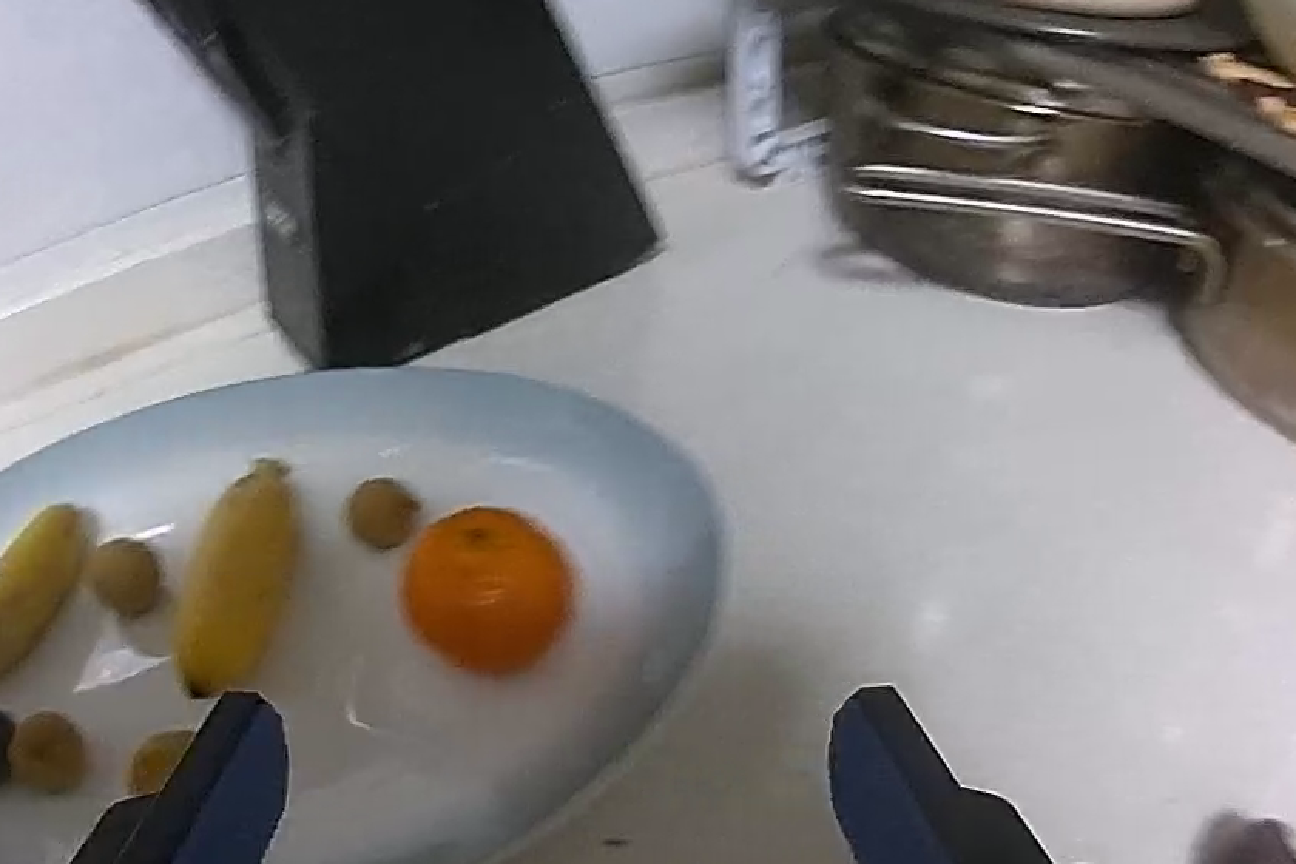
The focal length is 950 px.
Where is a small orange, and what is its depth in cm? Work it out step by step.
Position in the image: (485, 588)
Opposite edges: (419, 538), (555, 640)
Size in pixels = sqrt((555 - 419)**2 + (640 - 538)**2) = 170 px
Real size ~ 4.7 cm
Distance = focal length * real size / size in pixels = 950 * 4.7 / 170 = 26.3 cm
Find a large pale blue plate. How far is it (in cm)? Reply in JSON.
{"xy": [426, 770], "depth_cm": 24.4}
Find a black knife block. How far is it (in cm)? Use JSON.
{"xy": [443, 178], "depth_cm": 36.2}
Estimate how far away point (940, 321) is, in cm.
39.3
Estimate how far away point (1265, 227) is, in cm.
27.8
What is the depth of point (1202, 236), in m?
0.31
